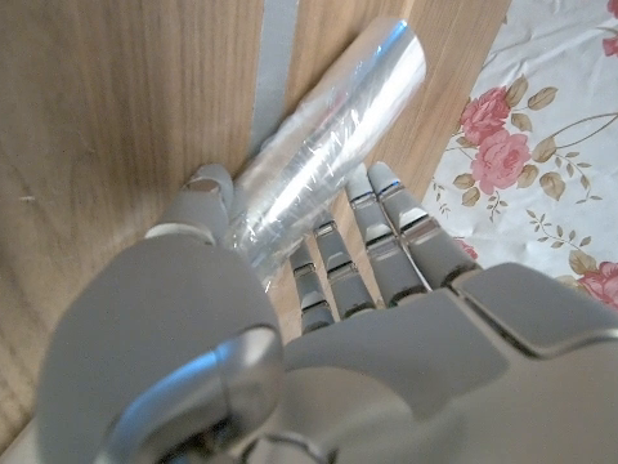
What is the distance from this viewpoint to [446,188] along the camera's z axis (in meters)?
0.388

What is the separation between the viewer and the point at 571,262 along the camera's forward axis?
0.300 meters

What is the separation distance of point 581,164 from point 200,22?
35.0 cm

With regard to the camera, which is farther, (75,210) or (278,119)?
(278,119)

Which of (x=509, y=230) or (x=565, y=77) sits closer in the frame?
(x=565, y=77)

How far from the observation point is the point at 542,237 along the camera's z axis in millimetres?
312

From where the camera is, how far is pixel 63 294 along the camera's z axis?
0.419ft

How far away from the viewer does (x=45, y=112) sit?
0.313ft

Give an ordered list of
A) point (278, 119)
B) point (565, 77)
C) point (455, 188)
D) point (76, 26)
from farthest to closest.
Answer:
point (455, 188) > point (565, 77) > point (278, 119) > point (76, 26)

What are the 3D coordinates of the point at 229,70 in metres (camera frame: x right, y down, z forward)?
(-0.034, -0.064, 0.127)

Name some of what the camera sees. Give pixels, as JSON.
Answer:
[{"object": "clear roll", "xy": [316, 146]}]

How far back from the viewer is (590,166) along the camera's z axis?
10.60 inches

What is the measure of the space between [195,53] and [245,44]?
0.022 metres

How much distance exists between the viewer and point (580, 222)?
0.934 feet

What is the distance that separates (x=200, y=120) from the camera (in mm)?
130

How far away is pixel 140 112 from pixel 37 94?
0.028 m

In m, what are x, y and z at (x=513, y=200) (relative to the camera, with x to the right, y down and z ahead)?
(0.238, -0.033, 0.325)

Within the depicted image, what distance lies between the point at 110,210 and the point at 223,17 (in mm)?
85
